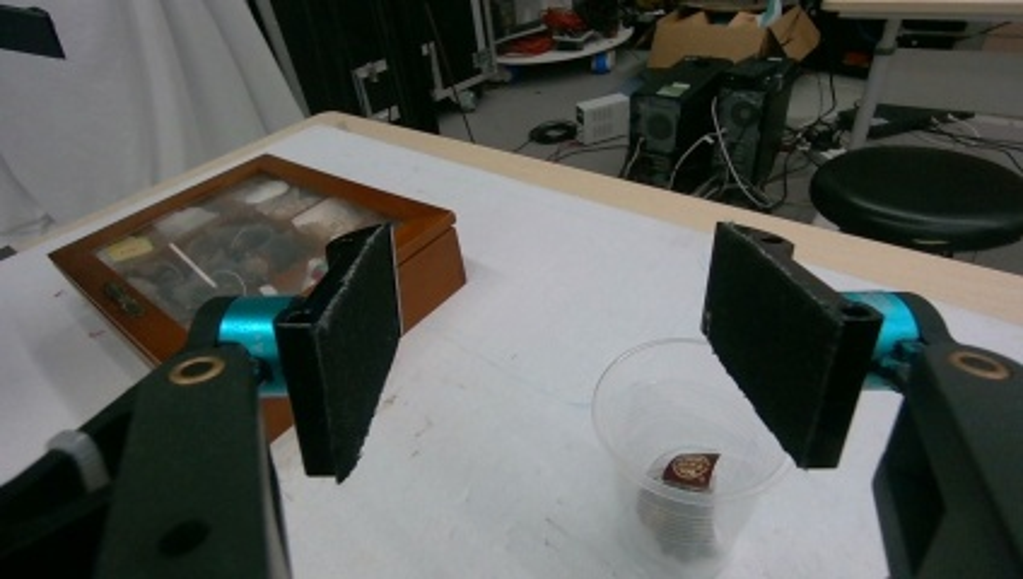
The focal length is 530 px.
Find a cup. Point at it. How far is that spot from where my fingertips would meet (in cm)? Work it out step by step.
Where the fingertips would meet: at (552, 319), depth ≈ 11.2 cm
Cup: at (691, 445), depth ≈ 23.7 cm
Forward = object depth − fingertip depth = 23.7 − 11.2 = 12.5 cm
Right of the fingertips ≈ 7.3 cm
Down from the fingertips ≈ 6.4 cm
Distance = √(forward² + right² + down²) = √(12.5² + 7.3² + 6.4²) = 15.8 cm
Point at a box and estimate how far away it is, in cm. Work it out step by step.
Pixel: (691, 34)
Edges: (656, 39), (817, 30)
Size in the image = √((817 − 656)² + (39 − 30)²) = 161 px
Physical size ≈ 66.9 cm
Distance from the camera = focal length × physical size ÷ size in the image = 530 × 66.9 ÷ 161 = 220.2 cm
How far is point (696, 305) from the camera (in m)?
0.36
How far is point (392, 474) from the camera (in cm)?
28.6
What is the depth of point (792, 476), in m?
0.26
